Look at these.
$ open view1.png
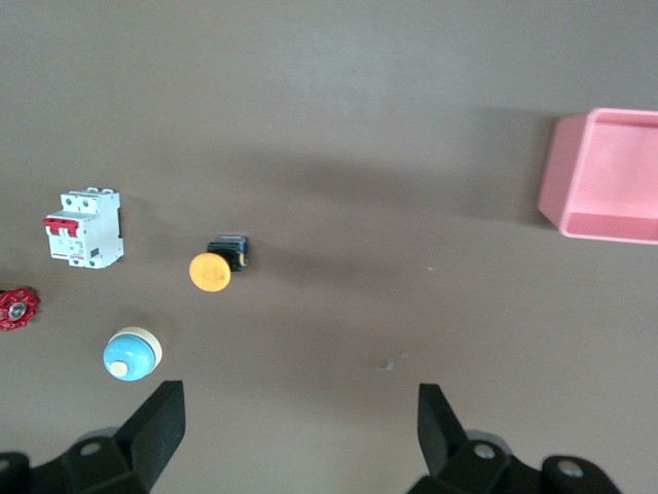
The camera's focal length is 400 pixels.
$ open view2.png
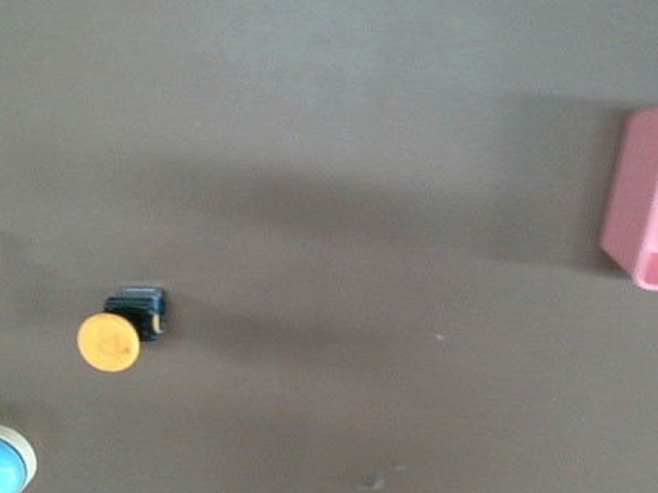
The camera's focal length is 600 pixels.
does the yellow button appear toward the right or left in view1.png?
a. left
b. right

a

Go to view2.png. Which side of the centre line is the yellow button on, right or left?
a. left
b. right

a

